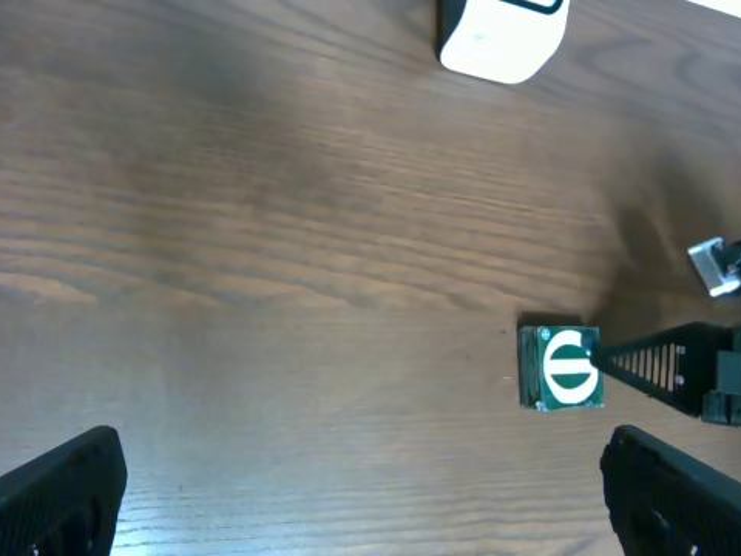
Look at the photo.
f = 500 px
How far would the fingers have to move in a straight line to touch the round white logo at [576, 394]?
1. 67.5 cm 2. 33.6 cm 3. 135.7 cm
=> 2
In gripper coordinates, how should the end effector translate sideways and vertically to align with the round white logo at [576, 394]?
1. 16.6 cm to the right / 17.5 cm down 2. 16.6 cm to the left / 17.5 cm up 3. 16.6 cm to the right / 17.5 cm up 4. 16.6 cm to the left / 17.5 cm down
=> 1
